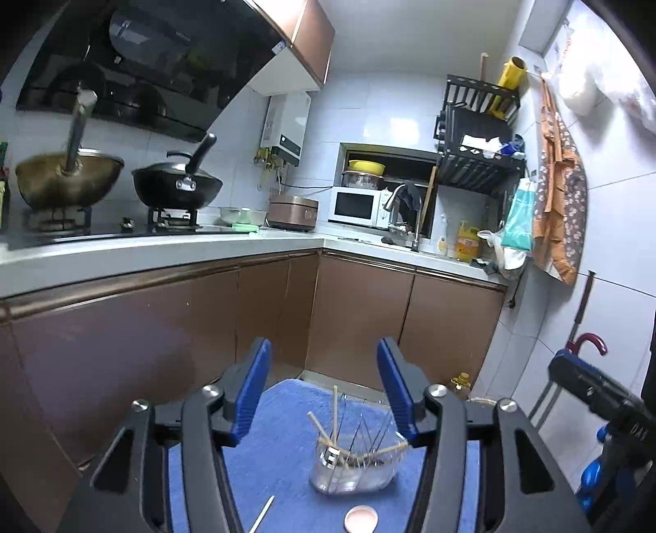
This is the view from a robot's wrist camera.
Depth order question: does point x=251, y=366 come after point x=215, y=346 going away from the camera? (yes/no)
no
Give the depth of point x=536, y=298 relative to the camera. Report lengths in cm. Answer in a sentence.
Point x=536, y=298 lies at roughly 71.4 centimeters from the camera.
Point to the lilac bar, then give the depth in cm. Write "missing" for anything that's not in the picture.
missing
